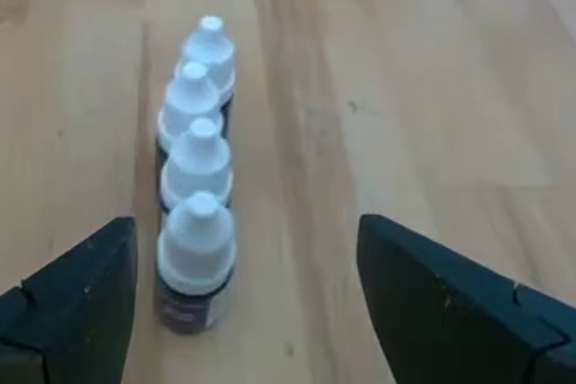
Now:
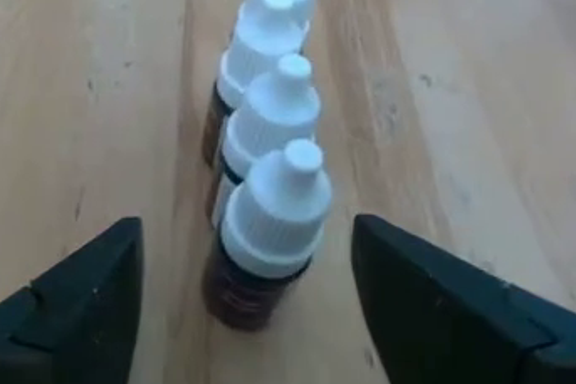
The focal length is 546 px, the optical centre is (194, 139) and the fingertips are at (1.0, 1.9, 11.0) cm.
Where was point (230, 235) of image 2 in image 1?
[161, 262]
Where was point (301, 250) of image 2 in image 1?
[217, 272]
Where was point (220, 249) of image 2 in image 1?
[157, 271]
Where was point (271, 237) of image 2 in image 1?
[190, 264]
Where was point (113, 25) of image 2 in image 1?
[78, 77]
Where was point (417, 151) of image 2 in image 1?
[341, 171]
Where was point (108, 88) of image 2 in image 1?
[74, 134]
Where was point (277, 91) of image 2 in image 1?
[192, 147]
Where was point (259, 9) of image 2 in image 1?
[181, 77]
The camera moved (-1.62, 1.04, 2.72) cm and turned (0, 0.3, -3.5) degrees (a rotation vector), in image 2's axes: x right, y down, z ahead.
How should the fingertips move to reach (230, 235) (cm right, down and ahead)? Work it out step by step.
In image 1: (161, 262)
Lens distortion: small
With the camera's turn undone = (161, 262) rotated by (0, -0.3, 3.5) degrees = (151, 260)
Shift in x = 151 − 230 = -79 px
Pixels from centre = 151 − 194 = -43 px
Depth = (focal length × move right − pixels from centre × move ahead) / shift = (546 × (-1.62) − (-43) × 2.72) / (-79) = (-884.52 − (-116.96)) / (-79) = -767.56 / (-79) = 9.7 cm
Right of the camera = (x − centre x) × depth / focal length = (230 − 194) × 9.7 / 546 = 0.6 cm
Down from the camera = (y − centre y) × depth / focal length = (235 − 139) × 9.7 / 546 = 1.7 cm
From the fingertips = (right, down, depth) − fingertips = (0.6, 1.7, 9.7) − (1.0, 1.9, 11.0) = (-0.4, -0.2, -1.3) cm
Would closing now pinch that exact spot? yes
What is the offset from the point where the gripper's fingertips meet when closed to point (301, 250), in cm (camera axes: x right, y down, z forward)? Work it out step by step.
In image 1: (217, 272)
Lens distortion: small
With the camera's turn undone = (217, 272) rotated by (0, -0.3, 3.5) degrees = (206, 273)
Shift in x = 206 − 301 = -95 px
Pixels from centre = 206 − 194 = 12 px
Depth = (focal length × move right − pixels from centre × move ahead) / shift = (546 × (-1.62) − 12 × 2.72) / (-95) = (-884.52 − 32.64) / (-95) = -917.16 / (-95) = 9.7 cm
Right of the camera = (x − centre x) × depth / focal length = (301 − 194) × 9.7 / 546 = 1.9 cm
Down from the camera = (y − centre y) × depth / focal length = (250 − 139) × 9.7 / 546 = 2.0 cm
From the fingertips = (right, down, depth) − fingertips = (1.9, 2.0, 9.7) − (1.0, 1.9, 11.0) = (0.9, 0.1, -1.3) cm
Would closing now pinch that exact spot? yes
